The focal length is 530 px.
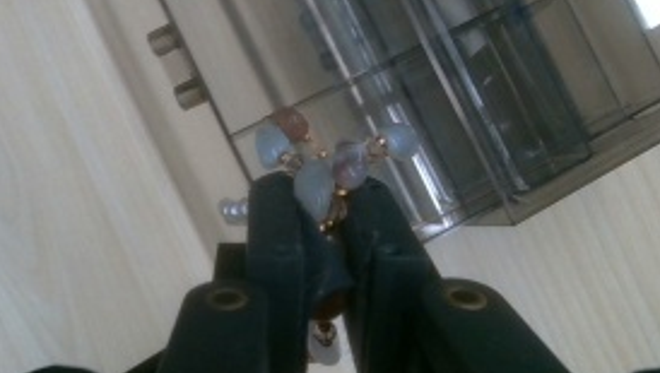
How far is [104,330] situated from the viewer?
0.27 m

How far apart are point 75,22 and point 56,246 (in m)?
0.12

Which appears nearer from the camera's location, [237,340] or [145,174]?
[237,340]

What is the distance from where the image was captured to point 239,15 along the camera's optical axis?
0.976ft

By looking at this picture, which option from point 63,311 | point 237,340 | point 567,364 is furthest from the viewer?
point 567,364

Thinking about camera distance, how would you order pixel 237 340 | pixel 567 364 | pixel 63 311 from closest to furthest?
pixel 237 340 < pixel 63 311 < pixel 567 364

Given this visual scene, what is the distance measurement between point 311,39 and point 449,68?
0.390 feet

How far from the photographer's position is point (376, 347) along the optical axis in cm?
8.2

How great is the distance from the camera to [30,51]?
0.878 feet

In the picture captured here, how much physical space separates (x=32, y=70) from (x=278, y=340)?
25.9 cm

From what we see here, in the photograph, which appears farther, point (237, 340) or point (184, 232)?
point (184, 232)

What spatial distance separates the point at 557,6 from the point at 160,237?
0.873 ft

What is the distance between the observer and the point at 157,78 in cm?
28.4

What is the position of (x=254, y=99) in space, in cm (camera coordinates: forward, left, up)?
(29.6, 4.4, 5.0)

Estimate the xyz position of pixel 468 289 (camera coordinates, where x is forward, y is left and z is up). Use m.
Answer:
(0.077, -0.019, -0.015)

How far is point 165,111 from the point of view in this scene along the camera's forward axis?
28.3 cm

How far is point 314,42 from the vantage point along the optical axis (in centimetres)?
30.7

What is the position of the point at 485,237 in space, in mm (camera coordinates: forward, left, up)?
(325, -91, -30)

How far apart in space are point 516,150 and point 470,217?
0.03m

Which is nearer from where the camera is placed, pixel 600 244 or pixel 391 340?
pixel 391 340

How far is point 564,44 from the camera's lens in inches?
12.77

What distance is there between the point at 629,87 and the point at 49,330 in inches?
13.42

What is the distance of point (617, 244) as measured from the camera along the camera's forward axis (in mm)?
346
